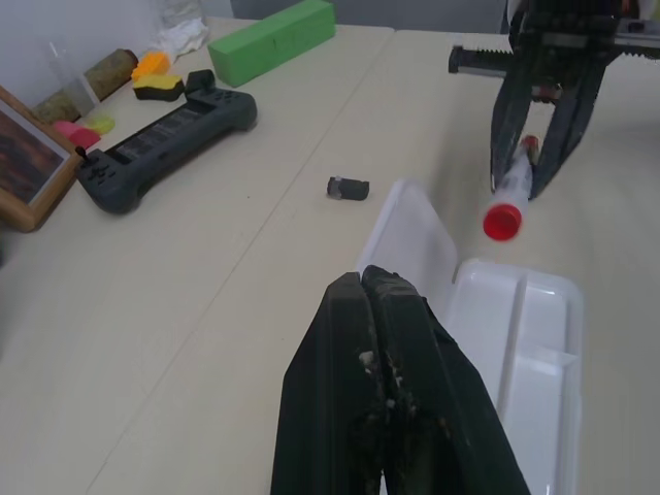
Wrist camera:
distance from camera to the surface at (616, 21)?
A. 174 mm B. 80 mm
=> A
Can you tell me which is farther away, the surface at (484, 318) or the surface at (512, 135)?
A. the surface at (512, 135) B. the surface at (484, 318)
=> B
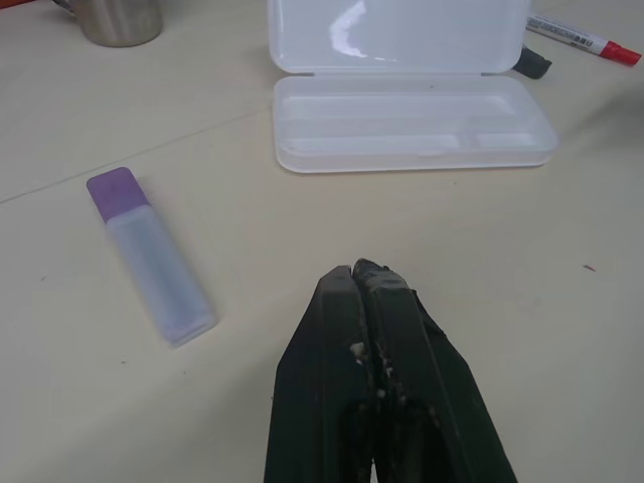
distance from camera to the surface at (464, 378)?
A. 63 mm B. 17 mm C. 33 mm D. 9 mm
=> A
Can you tell me which is farther away, the surface at (624, 52) or the surface at (269, 152)?
A. the surface at (624, 52) B. the surface at (269, 152)
=> A
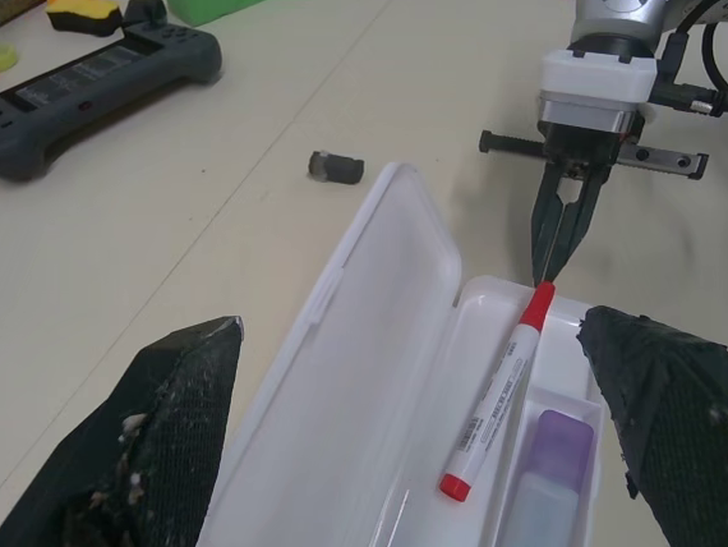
distance from camera to the surface at (400, 69)?
A. 476 mm B. 329 mm
=> A
Can you tell me which is farther away, the surface at (136, 428) or the surface at (538, 203)?
A. the surface at (136, 428) B. the surface at (538, 203)
=> B
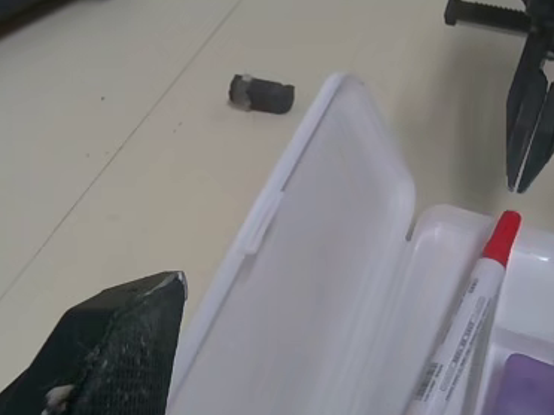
distance from camera to the surface at (55, 42)?
A. 443 mm B. 702 mm
=> A
Can you tell me which is farther away, the surface at (444, 137) or the surface at (383, 33)?
A. the surface at (444, 137) B. the surface at (383, 33)
=> B
